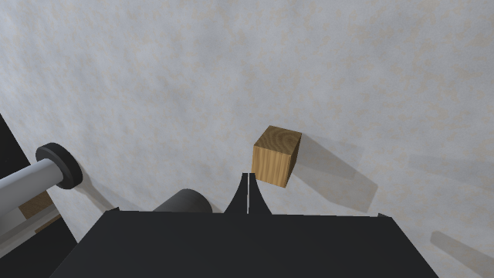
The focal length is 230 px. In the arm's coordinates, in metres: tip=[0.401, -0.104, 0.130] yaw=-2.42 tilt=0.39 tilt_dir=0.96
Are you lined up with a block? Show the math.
Block: pixel (275, 155)
Going straight down, the gripper lands at: (267, 150)
Offset right in the image ≈ 0.008 m
Offset up in the image ≈ -0.003 m
Image right, in the arm's axes = (cos(yaw), sin(yaw)) = (cos(-2.42), sin(-2.42)) = (-0.751, -0.661)
Image up, in the arm's axes = (-sin(yaw), cos(yaw)) = (0.661, -0.751)
Move = offset right · image right + offset up · image up = 0.008 · (-0.751, -0.661) + (-0.003) · (0.661, -0.751) = (-0.008, -0.003) m
Target = tip + move = (0.401, -0.104) + (-0.008, -0.003) = (0.393, -0.107) m
Distance to move = √((-0.008)² + (-0.003)²) = 0.009 m
Lined up (within 0.02 m)? 0.009 < 0.02, so yes
